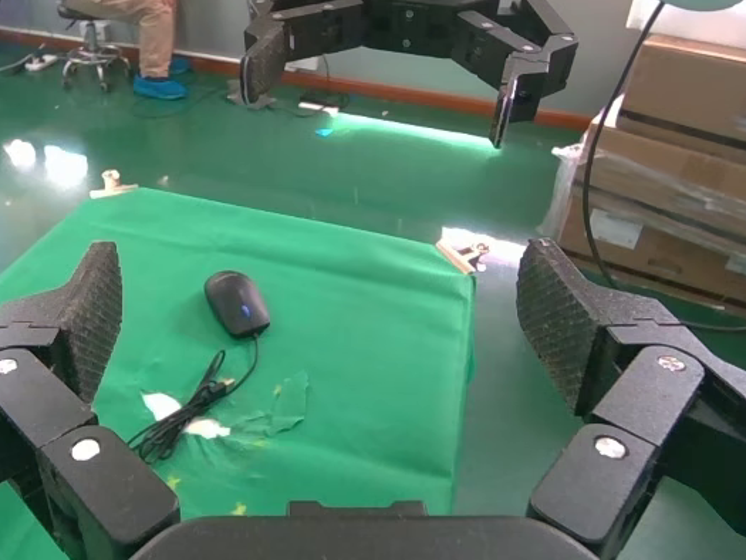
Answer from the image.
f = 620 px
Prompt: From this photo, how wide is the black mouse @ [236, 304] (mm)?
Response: 61 millimeters

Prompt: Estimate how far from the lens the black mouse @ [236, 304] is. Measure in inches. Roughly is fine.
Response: 29 inches

